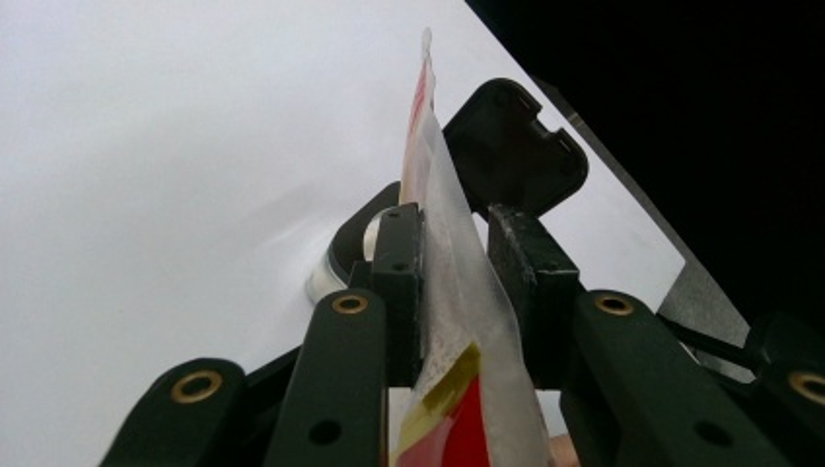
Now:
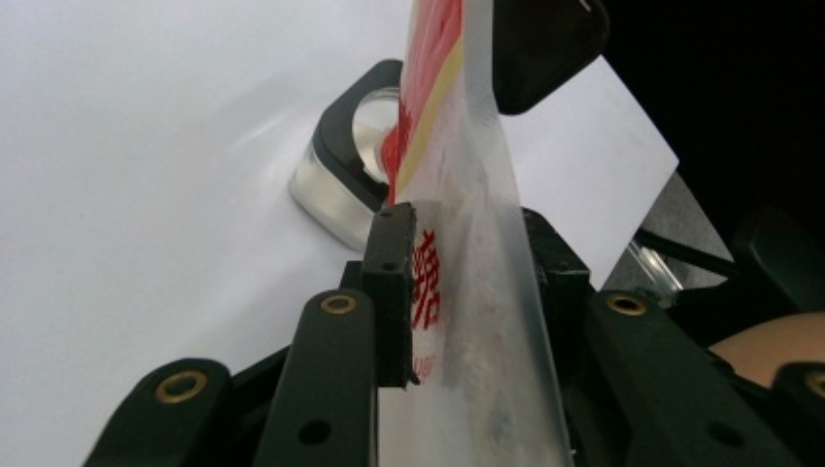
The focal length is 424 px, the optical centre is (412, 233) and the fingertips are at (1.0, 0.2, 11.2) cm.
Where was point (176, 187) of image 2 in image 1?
[205, 286]
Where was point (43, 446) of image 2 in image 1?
out of view
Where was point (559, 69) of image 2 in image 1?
[555, 190]
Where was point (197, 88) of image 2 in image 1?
[232, 197]
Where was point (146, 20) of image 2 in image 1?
[195, 141]
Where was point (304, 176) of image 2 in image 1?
[319, 280]
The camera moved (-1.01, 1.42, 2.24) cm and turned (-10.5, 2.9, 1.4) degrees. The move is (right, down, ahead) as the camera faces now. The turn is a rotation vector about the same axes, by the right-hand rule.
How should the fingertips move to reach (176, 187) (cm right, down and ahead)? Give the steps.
In image 1: (205, 286)
Lens distortion: small
Without the rotation = (205, 286) rotated by (10.5, -2.9, -1.4) degrees = (180, 214)
Shift in y = 214 - 187 = 27 px
Pixels from centre = 214 - 233 = -19 px
Depth = (focal length * move down - pixels from centre * move ahead) / shift = (424 * 1.42 - (-19) * 2.24) / 27 = (602.08 - (-42.56)) / 27 = 644.64 / 27 = 23.9 cm
Right of the camera ≈ -13.5 cm
Down from the camera ≈ -2.6 cm
From the fingertips = (right, down, depth) - fingertips = (-13.5, -2.6, 23.9) - (1.0, 0.2, 11.2) = (-14.5, -2.8, 12.7) cm
If I closed now, would that point be between the fingertips? no
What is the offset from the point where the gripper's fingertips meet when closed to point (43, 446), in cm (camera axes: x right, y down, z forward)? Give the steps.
In image 1: out of view, so can't triangulate
Depth ≈ 18.9 cm
Right of the camera ≈ -16.6 cm
Down from the camera ≈ 9.6 cm
From the fingertips = (right, down, depth) - fingertips = (-16.6, 9.6, 18.9) - (1.0, 0.2, 11.2) = (-17.6, 9.4, 7.7) cm
If I closed now, would that point be between the fingertips? no
